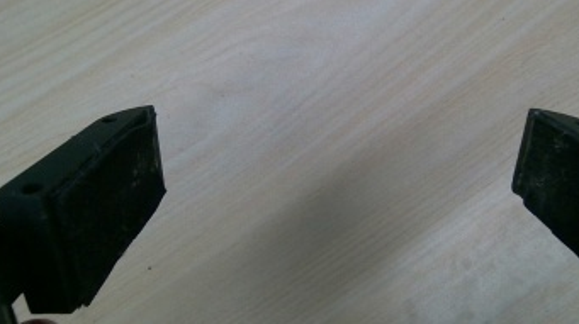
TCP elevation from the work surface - 1.8 inches
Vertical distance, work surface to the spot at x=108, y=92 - 0.0 inches
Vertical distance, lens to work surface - 6.2 inches
